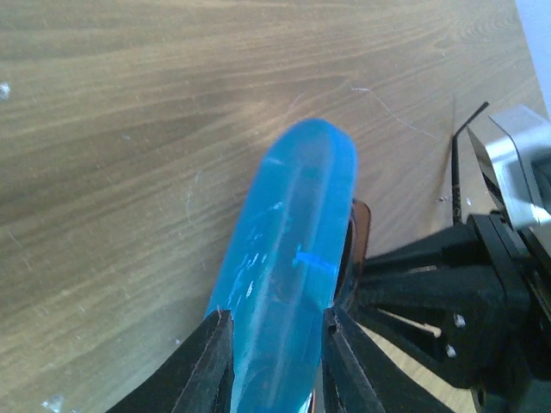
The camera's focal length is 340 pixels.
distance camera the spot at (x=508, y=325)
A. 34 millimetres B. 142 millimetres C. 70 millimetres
B.
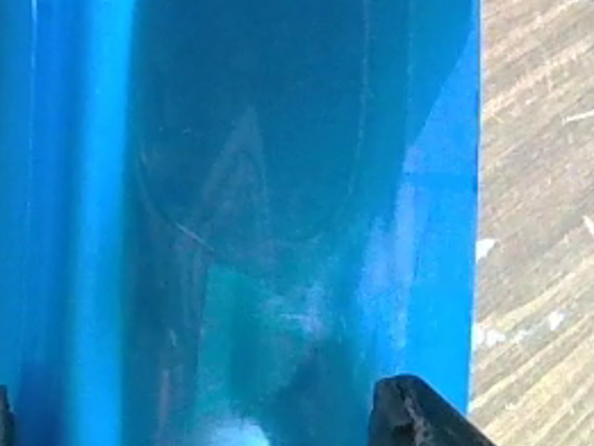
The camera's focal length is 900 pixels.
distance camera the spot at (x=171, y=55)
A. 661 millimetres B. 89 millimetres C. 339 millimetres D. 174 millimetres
B.
